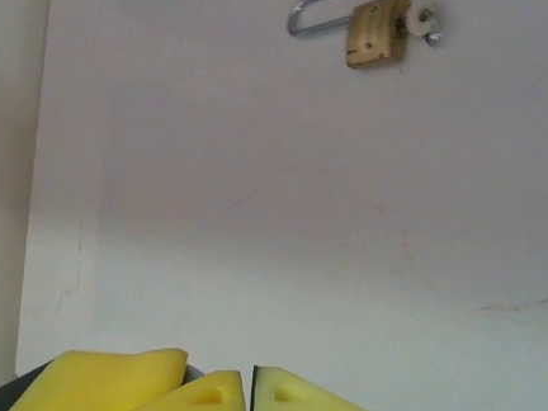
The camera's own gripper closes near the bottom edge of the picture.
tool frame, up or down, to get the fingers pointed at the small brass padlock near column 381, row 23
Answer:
Shift up.
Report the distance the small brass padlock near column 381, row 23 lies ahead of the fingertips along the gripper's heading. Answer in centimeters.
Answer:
Approx. 17.1 centimeters.
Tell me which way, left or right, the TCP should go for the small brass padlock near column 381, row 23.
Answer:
Should be right.
